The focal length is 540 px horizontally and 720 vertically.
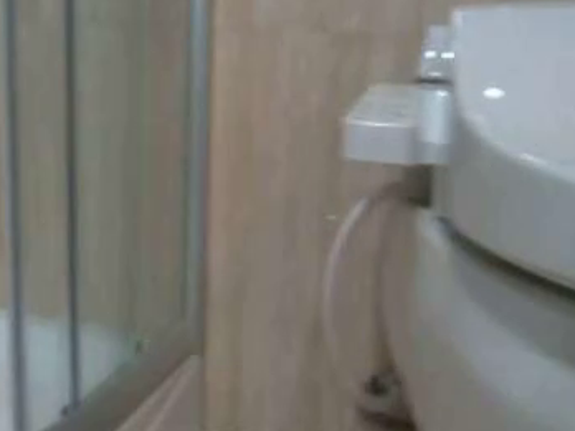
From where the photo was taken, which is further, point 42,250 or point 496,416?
point 42,250

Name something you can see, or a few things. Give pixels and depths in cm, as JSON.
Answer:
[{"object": "toilet bowl", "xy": [574, 393], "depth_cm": 30.7}]

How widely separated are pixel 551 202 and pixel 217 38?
783 millimetres

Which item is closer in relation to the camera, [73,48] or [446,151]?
[446,151]

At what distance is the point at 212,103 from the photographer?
102.0 centimetres

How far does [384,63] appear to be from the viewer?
955 mm

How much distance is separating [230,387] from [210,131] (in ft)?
1.25

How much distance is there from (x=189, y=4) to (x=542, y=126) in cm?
75.5

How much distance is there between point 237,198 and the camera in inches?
40.34

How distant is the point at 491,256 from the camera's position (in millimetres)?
378

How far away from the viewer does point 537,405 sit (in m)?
0.32

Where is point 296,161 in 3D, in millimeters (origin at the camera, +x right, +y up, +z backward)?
(17, 75, -996)

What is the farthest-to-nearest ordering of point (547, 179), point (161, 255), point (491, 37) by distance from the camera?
1. point (161, 255)
2. point (491, 37)
3. point (547, 179)

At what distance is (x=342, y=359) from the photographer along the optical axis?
1005 mm

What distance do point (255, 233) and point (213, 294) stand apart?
0.417 feet

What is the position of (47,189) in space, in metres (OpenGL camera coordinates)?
(-0.291, 0.025, -0.636)

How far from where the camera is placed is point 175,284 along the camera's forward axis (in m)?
1.01

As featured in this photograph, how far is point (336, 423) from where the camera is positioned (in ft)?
3.34
